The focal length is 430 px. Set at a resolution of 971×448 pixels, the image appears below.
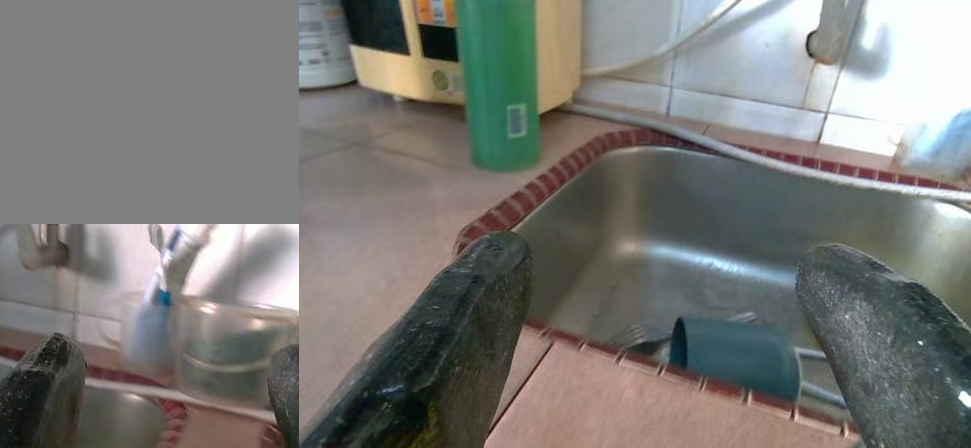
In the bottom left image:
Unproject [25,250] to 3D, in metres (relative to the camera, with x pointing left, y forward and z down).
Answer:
(0.136, 0.462, -0.094)

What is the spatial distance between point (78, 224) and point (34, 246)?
0.257 ft

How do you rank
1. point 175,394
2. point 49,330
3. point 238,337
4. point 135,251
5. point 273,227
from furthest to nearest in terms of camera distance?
1. point 49,330
2. point 135,251
3. point 273,227
4. point 175,394
5. point 238,337

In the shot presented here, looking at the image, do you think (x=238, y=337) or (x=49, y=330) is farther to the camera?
(x=49, y=330)

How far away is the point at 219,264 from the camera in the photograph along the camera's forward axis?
1.591 feet

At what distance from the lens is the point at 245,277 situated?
0.481 meters

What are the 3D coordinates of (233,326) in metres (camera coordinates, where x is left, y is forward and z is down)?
(-0.075, 0.377, -0.009)

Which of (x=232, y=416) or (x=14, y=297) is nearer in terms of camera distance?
(x=232, y=416)

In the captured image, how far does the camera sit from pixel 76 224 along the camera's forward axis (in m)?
0.519

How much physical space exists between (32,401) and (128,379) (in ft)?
1.283

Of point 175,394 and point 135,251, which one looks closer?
point 175,394

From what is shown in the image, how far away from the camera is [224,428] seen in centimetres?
37.6

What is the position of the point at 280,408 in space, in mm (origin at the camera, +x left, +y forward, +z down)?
(-30, 96, 16)

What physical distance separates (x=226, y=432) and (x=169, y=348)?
0.402 feet

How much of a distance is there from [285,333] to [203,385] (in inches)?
3.50

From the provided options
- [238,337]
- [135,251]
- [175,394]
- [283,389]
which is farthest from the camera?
[135,251]

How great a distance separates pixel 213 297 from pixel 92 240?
16.4 cm

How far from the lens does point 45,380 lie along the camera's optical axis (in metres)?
0.073

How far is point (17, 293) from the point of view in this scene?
0.566m

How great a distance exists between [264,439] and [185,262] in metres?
0.184

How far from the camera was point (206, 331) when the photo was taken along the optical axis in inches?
15.14

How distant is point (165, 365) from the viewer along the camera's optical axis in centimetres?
46.4

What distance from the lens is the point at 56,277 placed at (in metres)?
0.545
